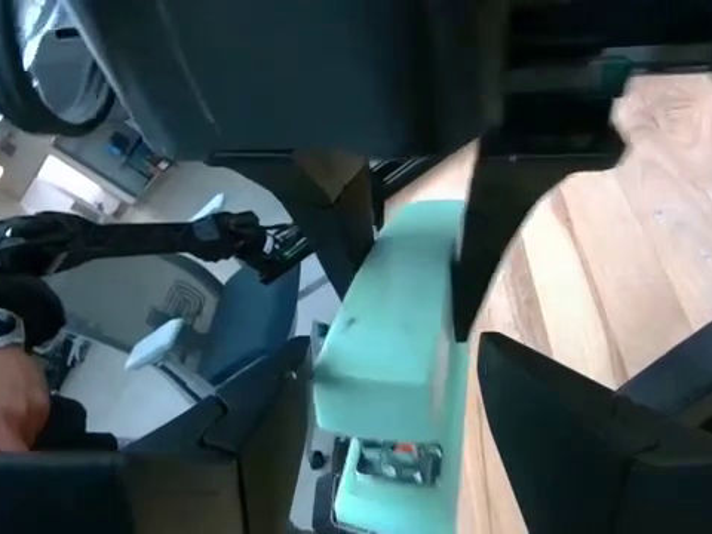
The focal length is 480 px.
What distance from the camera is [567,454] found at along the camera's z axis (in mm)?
71

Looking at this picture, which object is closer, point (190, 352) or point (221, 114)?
point (221, 114)

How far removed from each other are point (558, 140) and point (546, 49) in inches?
0.77

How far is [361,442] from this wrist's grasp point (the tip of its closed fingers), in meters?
0.033

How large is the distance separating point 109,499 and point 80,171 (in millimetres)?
4874

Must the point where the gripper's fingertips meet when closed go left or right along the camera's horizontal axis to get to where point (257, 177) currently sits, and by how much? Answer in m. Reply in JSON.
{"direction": "left", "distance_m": 0.034}

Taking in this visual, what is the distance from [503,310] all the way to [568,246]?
0.079m

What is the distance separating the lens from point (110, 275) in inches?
65.31

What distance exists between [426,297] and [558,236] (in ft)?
1.143

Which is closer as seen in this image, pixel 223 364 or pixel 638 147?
pixel 638 147

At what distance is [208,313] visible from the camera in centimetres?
183.8

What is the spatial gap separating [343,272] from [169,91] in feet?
0.294

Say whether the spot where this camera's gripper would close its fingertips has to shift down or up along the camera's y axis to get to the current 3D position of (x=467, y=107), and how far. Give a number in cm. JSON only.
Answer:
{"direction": "up", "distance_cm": 3.9}

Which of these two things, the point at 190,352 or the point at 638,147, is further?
the point at 190,352

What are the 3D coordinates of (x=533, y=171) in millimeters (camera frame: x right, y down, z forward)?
(38, -20, 103)

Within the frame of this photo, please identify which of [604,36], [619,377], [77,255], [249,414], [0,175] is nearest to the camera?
[249,414]

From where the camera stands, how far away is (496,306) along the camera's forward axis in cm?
44.5

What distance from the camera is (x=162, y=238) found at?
2.138ft

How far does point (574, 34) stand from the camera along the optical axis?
3.97 inches

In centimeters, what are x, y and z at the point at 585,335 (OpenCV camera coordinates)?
(17.3, 5.2, 36.5)

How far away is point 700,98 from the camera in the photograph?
399mm

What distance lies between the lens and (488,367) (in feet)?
0.326

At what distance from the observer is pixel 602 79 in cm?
10.1

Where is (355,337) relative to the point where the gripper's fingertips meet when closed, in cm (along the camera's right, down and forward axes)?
(-0.9, -0.2, 0.7)

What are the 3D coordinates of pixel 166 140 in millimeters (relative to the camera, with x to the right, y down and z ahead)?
(-30, -20, 75)

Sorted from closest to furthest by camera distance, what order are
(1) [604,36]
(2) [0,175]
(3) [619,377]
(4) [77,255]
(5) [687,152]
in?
1. (1) [604,36]
2. (3) [619,377]
3. (5) [687,152]
4. (4) [77,255]
5. (2) [0,175]

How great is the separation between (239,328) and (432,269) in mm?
1515
